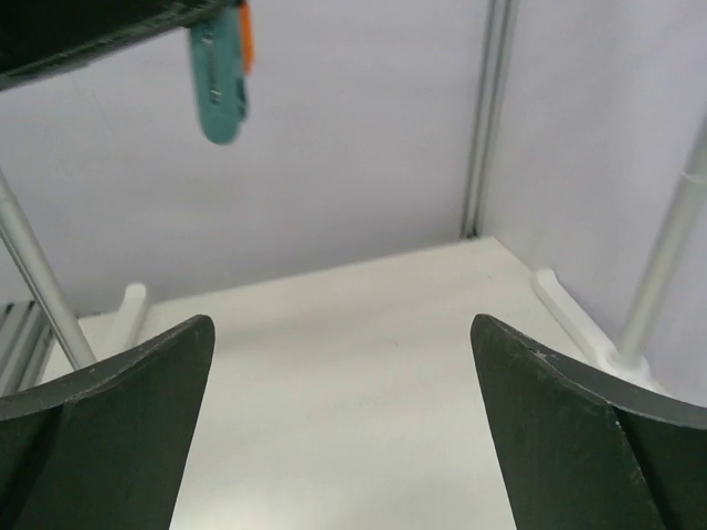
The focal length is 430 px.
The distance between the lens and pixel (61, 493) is 7.1cm.
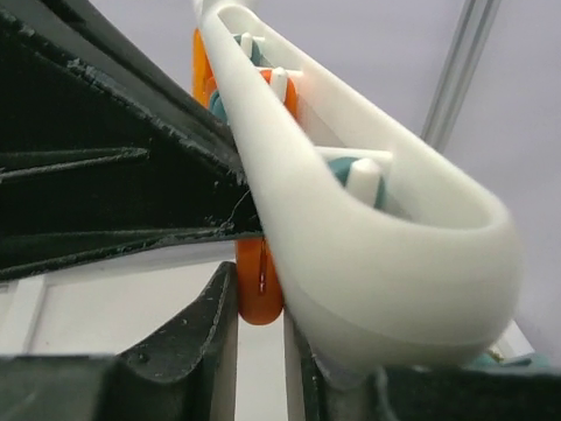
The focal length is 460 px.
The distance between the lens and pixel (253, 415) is 49.1cm.
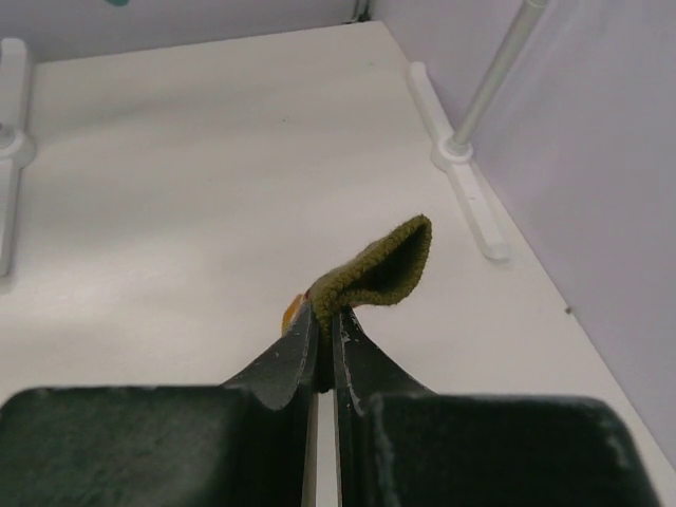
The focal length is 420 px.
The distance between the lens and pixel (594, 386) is 51.9cm.
